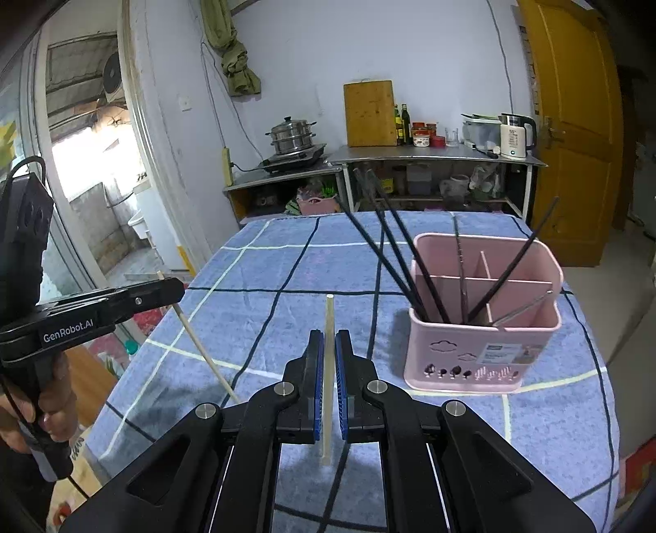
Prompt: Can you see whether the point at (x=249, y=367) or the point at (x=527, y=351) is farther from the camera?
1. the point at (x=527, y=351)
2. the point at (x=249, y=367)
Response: 2.

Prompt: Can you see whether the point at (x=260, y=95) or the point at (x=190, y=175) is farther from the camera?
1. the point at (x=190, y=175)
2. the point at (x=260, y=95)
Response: 2.

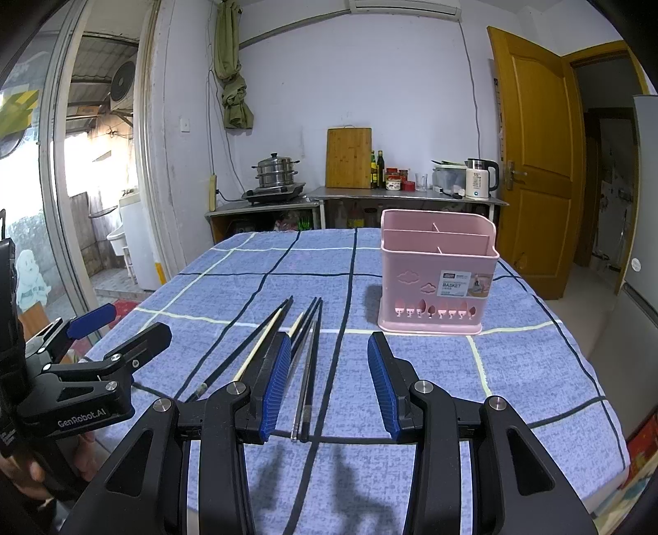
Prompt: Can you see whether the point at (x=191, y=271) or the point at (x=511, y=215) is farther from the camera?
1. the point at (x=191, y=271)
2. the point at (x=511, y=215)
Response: 2.

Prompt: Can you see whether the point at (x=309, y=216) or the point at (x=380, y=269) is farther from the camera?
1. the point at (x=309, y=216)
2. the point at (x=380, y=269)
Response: 1.

